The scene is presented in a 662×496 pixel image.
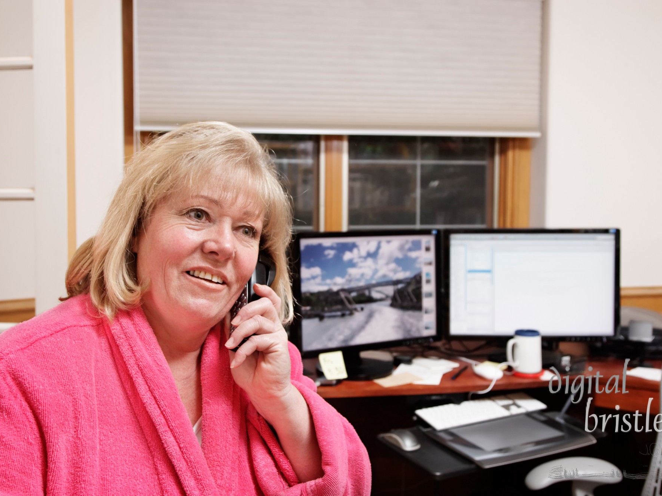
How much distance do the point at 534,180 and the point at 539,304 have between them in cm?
71

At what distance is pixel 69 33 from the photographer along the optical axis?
1.54 metres

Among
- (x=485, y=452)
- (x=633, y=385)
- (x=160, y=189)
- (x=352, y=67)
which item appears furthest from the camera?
(x=352, y=67)

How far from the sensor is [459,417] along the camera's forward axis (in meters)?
1.60

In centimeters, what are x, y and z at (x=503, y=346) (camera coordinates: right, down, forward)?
(72, 41, 215)

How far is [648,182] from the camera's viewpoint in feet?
7.83

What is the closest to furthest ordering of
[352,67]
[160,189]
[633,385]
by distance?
[160,189] < [633,385] < [352,67]

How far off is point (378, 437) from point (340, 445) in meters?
0.55

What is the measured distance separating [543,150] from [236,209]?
1.84 m

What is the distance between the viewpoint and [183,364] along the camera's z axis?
3.35 ft

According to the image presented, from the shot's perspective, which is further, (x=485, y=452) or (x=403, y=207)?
(x=403, y=207)

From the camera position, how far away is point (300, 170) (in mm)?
2363

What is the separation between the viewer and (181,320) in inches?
37.0

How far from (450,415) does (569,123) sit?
1474mm

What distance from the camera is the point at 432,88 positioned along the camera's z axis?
2.27m

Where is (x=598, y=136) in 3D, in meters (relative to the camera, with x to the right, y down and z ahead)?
(1.21, -0.50, 2.33)

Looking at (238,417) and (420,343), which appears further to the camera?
(420,343)

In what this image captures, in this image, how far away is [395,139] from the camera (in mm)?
2419

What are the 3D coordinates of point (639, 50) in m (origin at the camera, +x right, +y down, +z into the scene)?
(1.40, -0.90, 2.35)

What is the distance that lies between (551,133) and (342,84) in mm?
967

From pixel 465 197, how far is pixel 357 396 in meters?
1.28

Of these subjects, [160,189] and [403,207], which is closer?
[160,189]

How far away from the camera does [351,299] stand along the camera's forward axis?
5.91 ft
